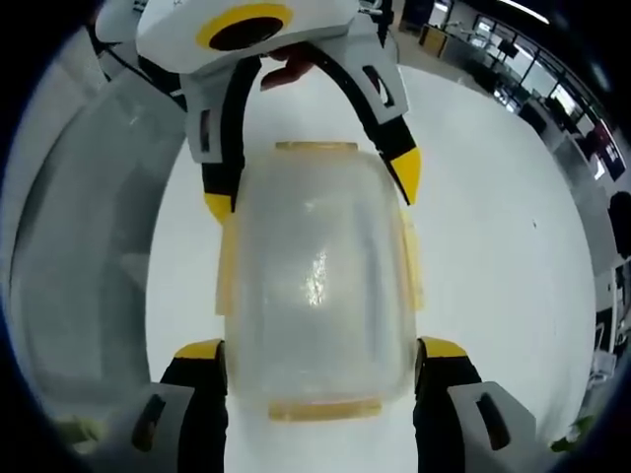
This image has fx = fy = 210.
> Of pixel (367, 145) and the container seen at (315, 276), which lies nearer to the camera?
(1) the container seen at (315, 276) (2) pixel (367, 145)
(1) the container seen at (315, 276)
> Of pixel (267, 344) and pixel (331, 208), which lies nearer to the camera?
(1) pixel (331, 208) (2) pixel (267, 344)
(2) pixel (267, 344)
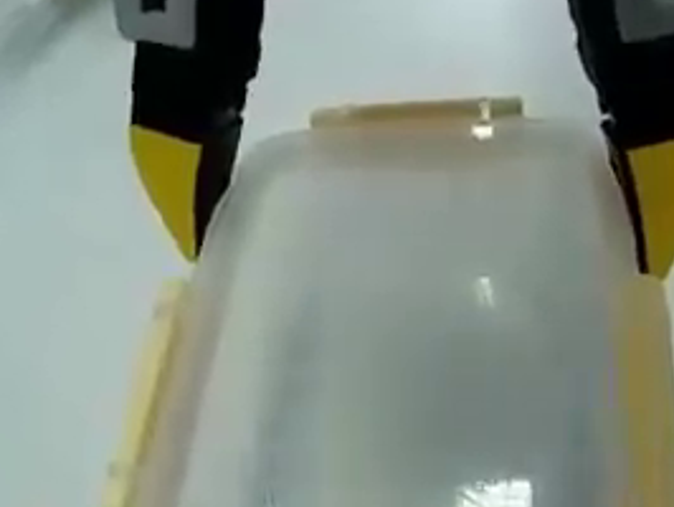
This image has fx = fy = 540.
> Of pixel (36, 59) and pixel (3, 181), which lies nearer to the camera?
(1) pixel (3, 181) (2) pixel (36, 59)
(1) pixel (3, 181)
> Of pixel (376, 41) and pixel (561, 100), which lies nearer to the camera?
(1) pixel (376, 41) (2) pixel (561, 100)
(2) pixel (561, 100)
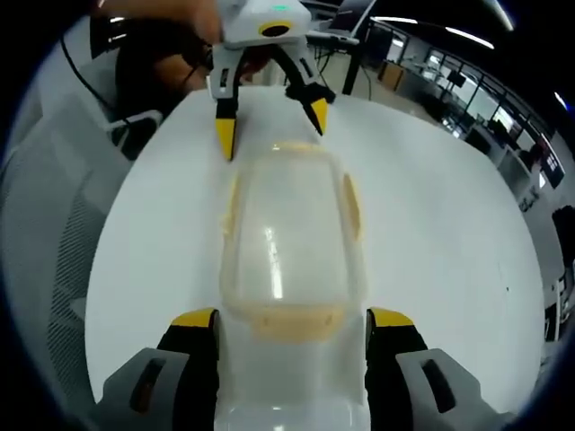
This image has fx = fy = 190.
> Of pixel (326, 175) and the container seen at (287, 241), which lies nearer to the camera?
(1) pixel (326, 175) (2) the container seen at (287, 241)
(2) the container seen at (287, 241)
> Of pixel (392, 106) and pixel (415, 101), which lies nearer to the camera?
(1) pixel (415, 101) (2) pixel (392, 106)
(2) pixel (392, 106)
